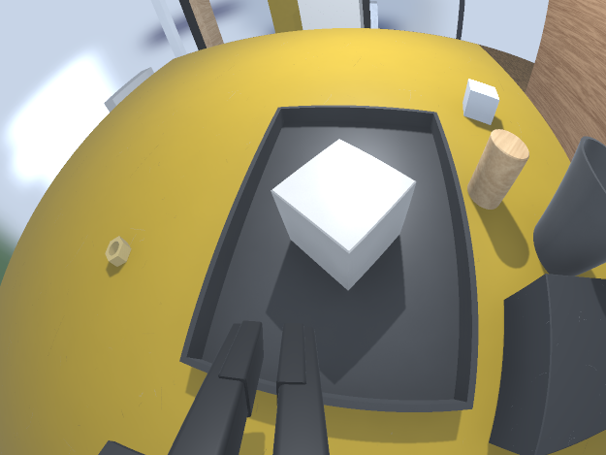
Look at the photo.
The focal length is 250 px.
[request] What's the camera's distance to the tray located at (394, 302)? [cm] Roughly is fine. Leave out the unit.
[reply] 15
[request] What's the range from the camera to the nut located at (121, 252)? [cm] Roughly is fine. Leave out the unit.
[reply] 20
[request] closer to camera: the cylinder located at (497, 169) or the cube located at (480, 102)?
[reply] cylinder
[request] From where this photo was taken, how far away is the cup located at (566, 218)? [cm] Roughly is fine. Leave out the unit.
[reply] 10
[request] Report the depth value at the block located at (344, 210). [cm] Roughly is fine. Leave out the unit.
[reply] 12
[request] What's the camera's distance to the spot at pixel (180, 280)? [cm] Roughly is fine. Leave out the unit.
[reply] 18
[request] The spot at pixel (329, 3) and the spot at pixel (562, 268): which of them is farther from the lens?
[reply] spot at pixel (329, 3)
